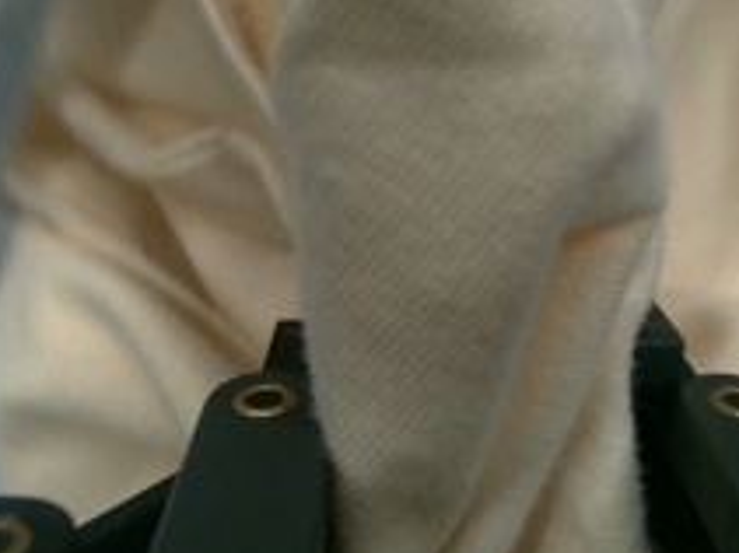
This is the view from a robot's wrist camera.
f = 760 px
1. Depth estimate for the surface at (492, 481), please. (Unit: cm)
7.4 cm
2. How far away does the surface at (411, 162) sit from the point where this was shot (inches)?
2.5 in
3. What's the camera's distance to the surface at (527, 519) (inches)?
3.1 in
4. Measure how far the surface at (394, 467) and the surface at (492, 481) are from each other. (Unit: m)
0.010 m
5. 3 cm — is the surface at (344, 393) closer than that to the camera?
no
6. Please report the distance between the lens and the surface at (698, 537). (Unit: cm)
7.0 cm
